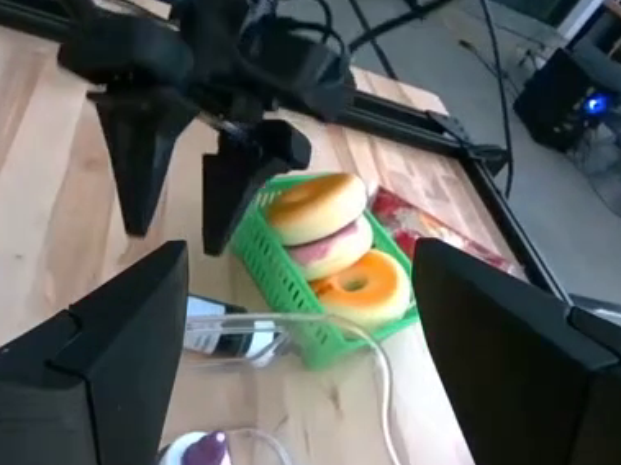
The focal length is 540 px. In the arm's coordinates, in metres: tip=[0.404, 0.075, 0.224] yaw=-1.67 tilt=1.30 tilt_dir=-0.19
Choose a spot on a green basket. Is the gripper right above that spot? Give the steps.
Green basket: at (325, 344)
Going straight down, the gripper lands: below the picture
Error right in the picture ≈ 0.105 m
Error up in the picture ≈ 0.146 m
Picture right, in the arm's axes = (cos(yaw), sin(yaw)) = (cos(-1.67), sin(-1.67)) = (-0.099, -0.995)
Picture up, in the arm's axes = (-sin(yaw), cos(yaw)) = (0.995, -0.099)
Move = error right × picture right + error up × picture up = 0.105 × (-0.099, -0.995) + 0.146 × (0.995, -0.099) = (0.135, -0.119) m
Goal = tip + move = (0.404, 0.075) + (0.135, -0.119) = (0.539, -0.044) m
Distance to move = √(0.135² + (-0.119)²) = 0.180 m
Lined up (within 0.02 m)? 0.180 ≥ 0.02, so no
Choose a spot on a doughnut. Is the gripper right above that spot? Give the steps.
Doughnut: at (318, 205)
Going straight down, the gripper lands: below the picture
Error right in the picture ≈ 0.085 m
Error up in the picture ≈ 0.227 m
Picture right, in the arm's axes = (cos(yaw), sin(yaw)) = (cos(-1.67), sin(-1.67)) = (-0.099, -0.995)
Picture up, in the arm's axes = (-sin(yaw), cos(yaw)) = (0.995, -0.099)
Move = error right × picture right + error up × picture up = 0.085 × (-0.099, -0.995) + 0.227 × (0.995, -0.099) = (0.217, -0.107) m
Goal = tip + move = (0.404, 0.075) + (0.217, -0.107) = (0.621, -0.032) m
Distance to move = √(0.217² + (-0.107)²) = 0.242 m
Lined up (within 0.02 m)? 0.242 ≥ 0.02, so no
